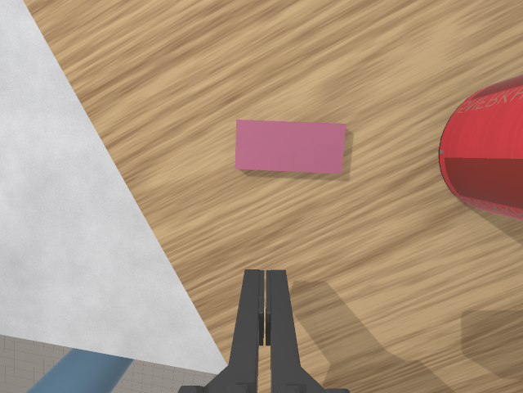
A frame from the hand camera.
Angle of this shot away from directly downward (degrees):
10
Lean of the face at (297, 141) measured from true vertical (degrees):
90
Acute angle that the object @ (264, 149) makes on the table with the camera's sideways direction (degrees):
2
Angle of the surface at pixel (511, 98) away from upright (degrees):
0
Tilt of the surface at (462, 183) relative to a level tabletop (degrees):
90
